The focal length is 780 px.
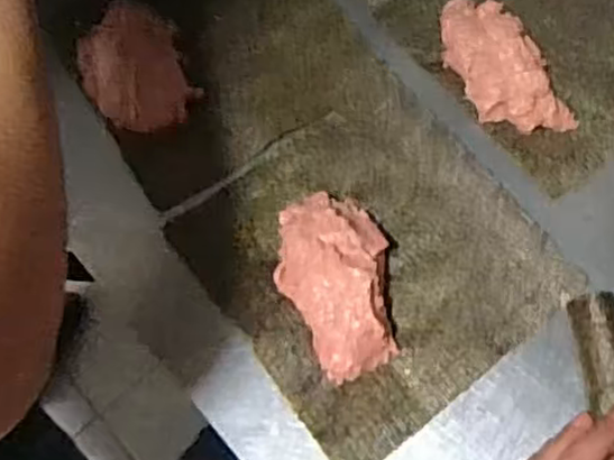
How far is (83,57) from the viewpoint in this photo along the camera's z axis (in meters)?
0.570

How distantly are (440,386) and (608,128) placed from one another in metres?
0.212

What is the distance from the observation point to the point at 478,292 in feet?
1.605

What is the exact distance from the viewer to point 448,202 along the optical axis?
1.682 feet

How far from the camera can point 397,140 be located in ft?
1.767

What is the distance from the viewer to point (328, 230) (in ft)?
1.611

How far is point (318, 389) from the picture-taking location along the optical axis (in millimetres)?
477

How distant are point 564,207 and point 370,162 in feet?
0.443

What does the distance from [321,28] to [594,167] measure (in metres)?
0.228

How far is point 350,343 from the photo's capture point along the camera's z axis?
465mm

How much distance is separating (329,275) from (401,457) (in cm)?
11.2

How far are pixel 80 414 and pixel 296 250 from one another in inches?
34.87

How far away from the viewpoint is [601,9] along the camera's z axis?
1.824 ft

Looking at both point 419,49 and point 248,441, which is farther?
point 419,49

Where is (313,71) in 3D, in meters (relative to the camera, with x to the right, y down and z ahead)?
(0.005, -0.116, 0.569)

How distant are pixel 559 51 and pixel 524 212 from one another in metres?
0.136

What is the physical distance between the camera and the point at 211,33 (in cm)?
58.8

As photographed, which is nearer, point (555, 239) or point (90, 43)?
point (555, 239)

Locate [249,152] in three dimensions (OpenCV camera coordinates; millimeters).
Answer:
(-38, -54, 547)

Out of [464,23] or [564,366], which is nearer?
[564,366]

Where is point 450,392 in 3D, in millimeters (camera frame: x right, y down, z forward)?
(86, 96, 470)
